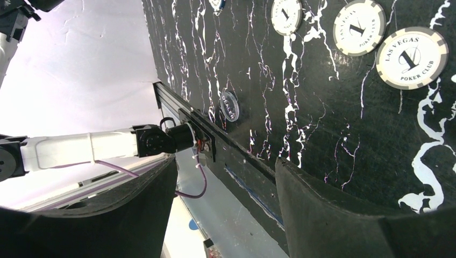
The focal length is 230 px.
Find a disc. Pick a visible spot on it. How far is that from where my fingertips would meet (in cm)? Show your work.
Where the fingertips would meet: at (225, 161), depth ≈ 14.9 cm
Disc: at (412, 56), depth ≈ 14.9 cm
Forward = object depth − fingertip depth = 14.9 − 14.9 = 0.0 cm
Right of the fingertips ≈ 12.1 cm
Down from the fingertips ≈ -6.8 cm
Distance = √(forward² + right² + down²) = √(0.0² + 12.1² + (-6.8)²) = 13.9 cm
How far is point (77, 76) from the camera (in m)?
0.67
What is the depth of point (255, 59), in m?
0.29
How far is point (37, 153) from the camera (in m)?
0.42
